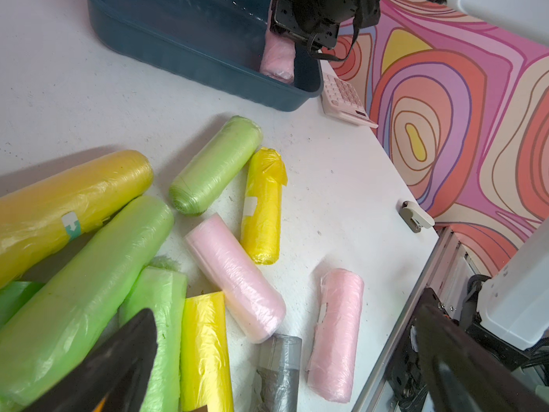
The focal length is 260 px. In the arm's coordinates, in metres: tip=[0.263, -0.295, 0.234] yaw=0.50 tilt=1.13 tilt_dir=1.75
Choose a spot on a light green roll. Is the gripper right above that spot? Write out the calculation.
Light green roll: pixel (199, 184)
Going straight down, the gripper lands at: (168, 340)
Offset right in the picture ≈ 0.002 m
Offset up in the picture ≈ 0.138 m
Picture right, in the arm's axes = (cos(yaw), sin(yaw)) = (cos(0.50), sin(0.50)) = (0.878, 0.479)
Picture up, in the arm's axes = (-sin(yaw), cos(yaw)) = (-0.479, 0.878)
Move = offset right * picture right + offset up * picture up = 0.002 * (0.878, 0.479) + 0.138 * (-0.479, 0.878) = (-0.064, 0.122) m
Goal = tip + move = (0.263, -0.295) + (-0.064, 0.122) = (0.199, -0.173) m
Length of the move = sqrt((-0.064)^2 + 0.122^2) = 0.138 m
Lined up (within 0.02 m)? 0.138 >= 0.02, so no
